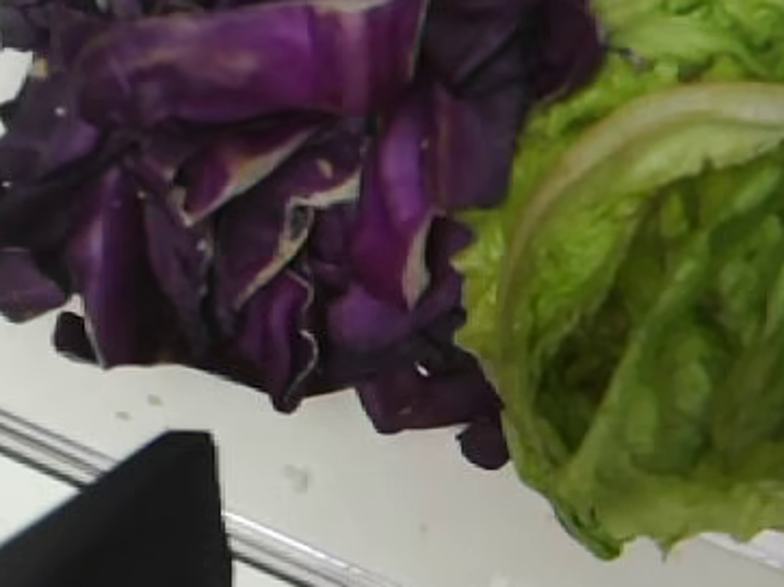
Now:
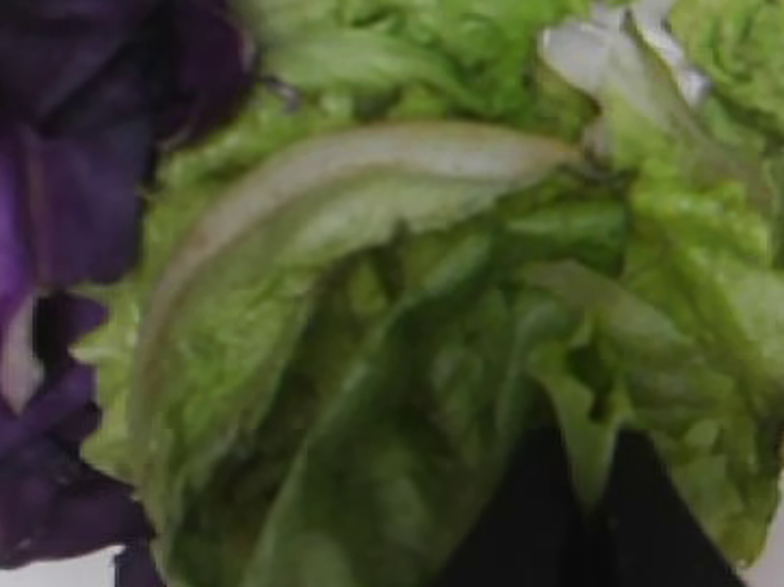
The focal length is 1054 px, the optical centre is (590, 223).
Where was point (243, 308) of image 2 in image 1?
[586, 225]
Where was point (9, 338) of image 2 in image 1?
[412, 250]
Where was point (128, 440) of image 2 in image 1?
[492, 328]
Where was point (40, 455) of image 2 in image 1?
[413, 349]
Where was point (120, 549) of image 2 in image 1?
[463, 428]
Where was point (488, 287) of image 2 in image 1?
[769, 213]
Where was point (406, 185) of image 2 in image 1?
[715, 129]
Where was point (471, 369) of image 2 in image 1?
[748, 280]
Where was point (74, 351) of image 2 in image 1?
[453, 263]
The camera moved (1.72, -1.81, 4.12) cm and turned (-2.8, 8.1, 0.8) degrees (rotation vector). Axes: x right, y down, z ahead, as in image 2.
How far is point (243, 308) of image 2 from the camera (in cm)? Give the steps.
Same point in image 1: (586, 225)
Lens distortion: small
Corrected for the turn = (586, 225) rotated by (2.8, -8.1, -0.8) degrees = (435, 174)
Shift in x = 435 - 243 = 192 px
Pixels from centre = 435 - 590 = -155 px
Depth = (focal length * move right - pixels from centre * move ahead) / shift = (1054 * 1.72 - (-155) * 4.12) / 192 = (1812.88 - (-638.6)) / 192 = 2451.48 / 192 = 12.8 cm
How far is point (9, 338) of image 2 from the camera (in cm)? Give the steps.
Same point in image 1: (412, 250)
Lens distortion: small
Corrected for the turn = (412, 250) rotated by (2.8, -8.1, -0.8) degrees = (254, 202)
Shift in x = 254 - 9 = 245 px
Pixels from centre = 254 - 590 = -336 px
Depth = (focal length * move right - pixels from centre * move ahead) / shift = (1054 * 1.72 - (-336) * 4.12) / 245 = (1812.88 - (-1384.32)) / 245 = 3197.2 / 245 = 13.0 cm
